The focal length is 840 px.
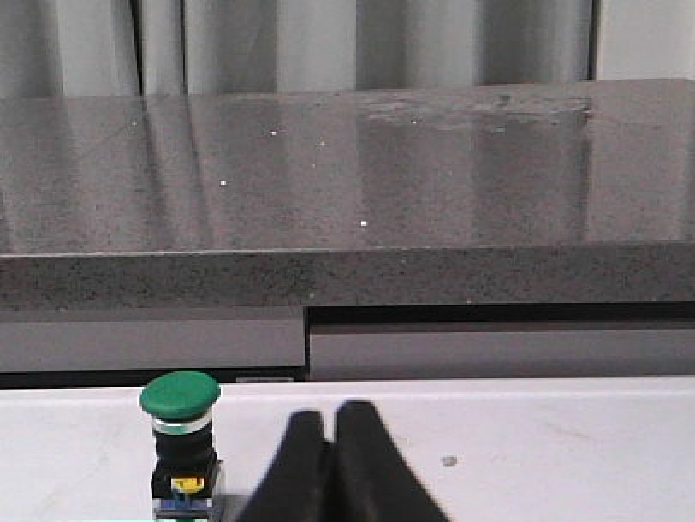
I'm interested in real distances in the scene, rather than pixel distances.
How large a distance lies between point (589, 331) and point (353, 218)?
176mm

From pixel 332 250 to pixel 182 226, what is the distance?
0.119 metres

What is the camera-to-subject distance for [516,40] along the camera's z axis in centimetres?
114.1

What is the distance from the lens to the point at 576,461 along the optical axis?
0.485 m

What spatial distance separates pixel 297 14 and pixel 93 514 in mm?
832

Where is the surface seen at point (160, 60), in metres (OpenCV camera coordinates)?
(-0.252, -0.269, 1.122)

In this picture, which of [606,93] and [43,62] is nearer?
[606,93]

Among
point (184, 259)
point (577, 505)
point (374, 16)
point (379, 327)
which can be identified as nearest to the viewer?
point (577, 505)

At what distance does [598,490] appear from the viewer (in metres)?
0.459

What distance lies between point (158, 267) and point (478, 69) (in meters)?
0.715

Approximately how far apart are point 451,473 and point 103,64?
84.3 cm

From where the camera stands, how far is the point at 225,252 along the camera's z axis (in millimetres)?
532

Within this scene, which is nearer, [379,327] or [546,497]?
[546,497]

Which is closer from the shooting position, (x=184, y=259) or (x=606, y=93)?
(x=184, y=259)

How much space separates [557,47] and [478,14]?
0.116 metres

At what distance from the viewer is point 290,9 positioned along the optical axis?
1134 millimetres

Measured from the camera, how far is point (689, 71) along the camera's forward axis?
1.118 m

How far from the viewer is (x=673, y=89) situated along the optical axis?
104.7cm

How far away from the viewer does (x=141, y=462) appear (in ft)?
1.616

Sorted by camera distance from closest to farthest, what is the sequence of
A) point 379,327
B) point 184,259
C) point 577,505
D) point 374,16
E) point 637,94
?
point 577,505 → point 184,259 → point 379,327 → point 637,94 → point 374,16

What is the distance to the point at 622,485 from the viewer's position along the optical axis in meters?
0.464

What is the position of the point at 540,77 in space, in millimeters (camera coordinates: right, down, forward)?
(261, -249, 1149)

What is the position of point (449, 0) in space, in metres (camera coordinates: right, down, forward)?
(0.135, -0.345, 1.118)
